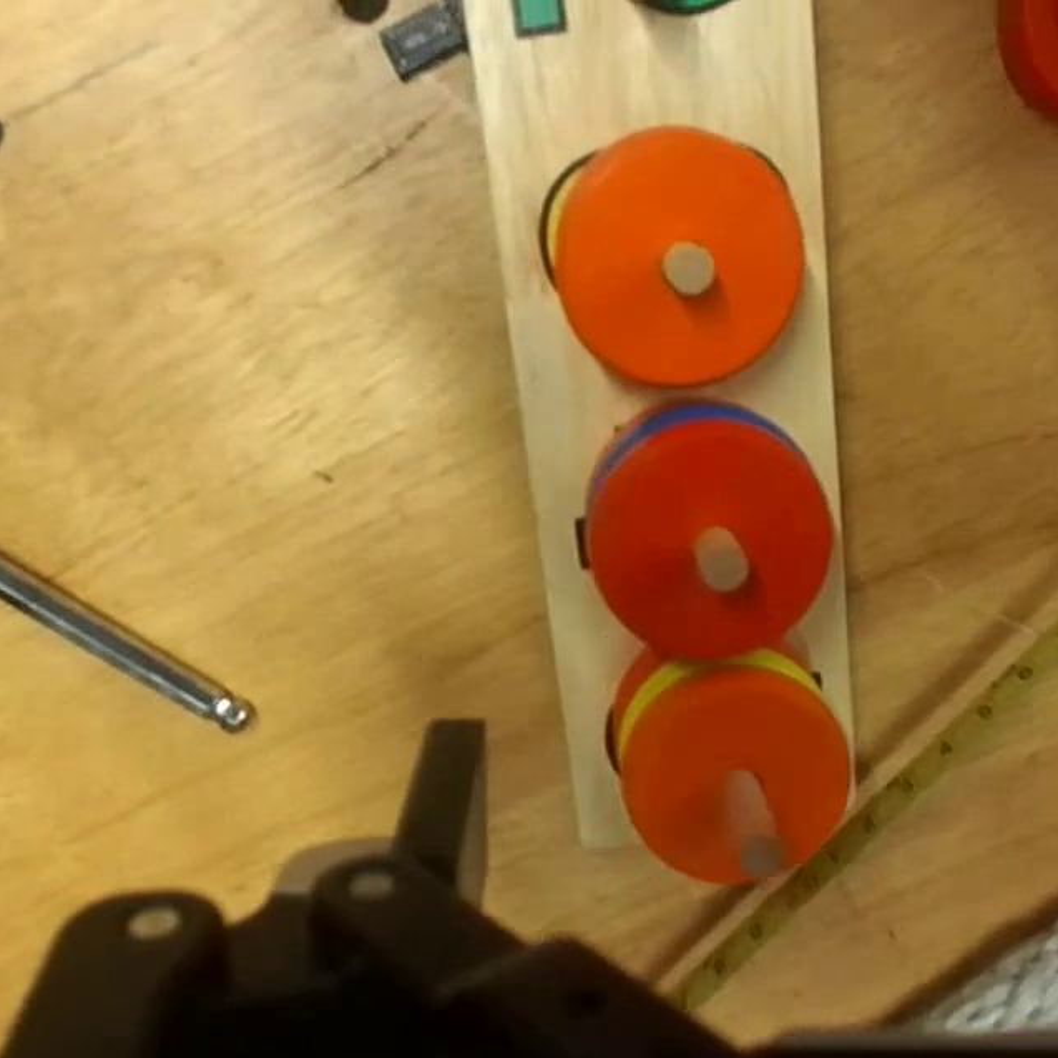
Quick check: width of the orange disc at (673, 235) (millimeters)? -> 36
